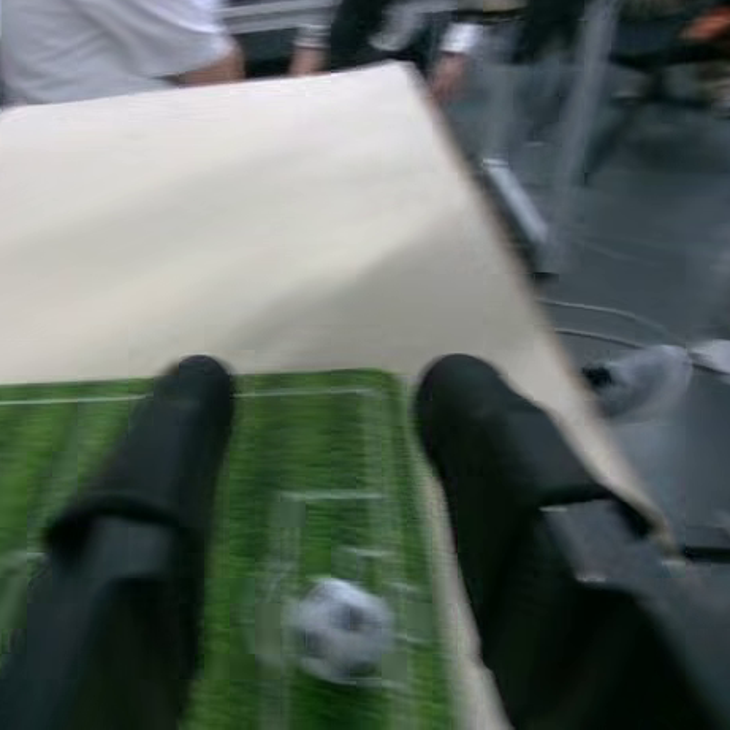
- how wide is the soccer ball, more than 5 cm? Answer yes or no.
- No.
